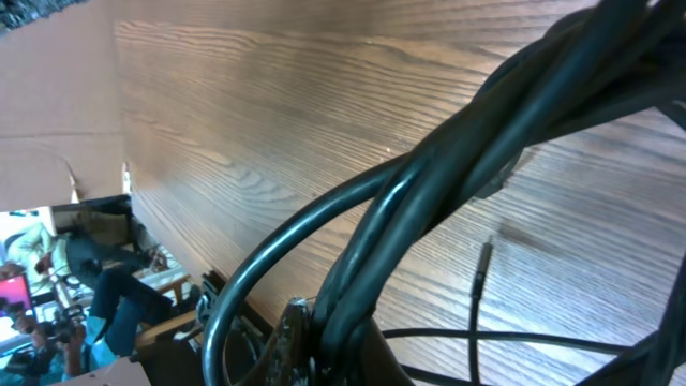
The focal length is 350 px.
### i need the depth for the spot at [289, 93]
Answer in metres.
approx. 0.359m

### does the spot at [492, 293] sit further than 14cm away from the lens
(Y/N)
Y

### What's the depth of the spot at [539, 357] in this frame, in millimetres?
approx. 233mm

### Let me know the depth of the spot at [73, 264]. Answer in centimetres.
approx. 325.6cm

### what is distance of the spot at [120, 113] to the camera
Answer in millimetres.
approx. 764mm

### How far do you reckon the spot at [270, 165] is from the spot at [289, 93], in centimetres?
approx. 9.0cm

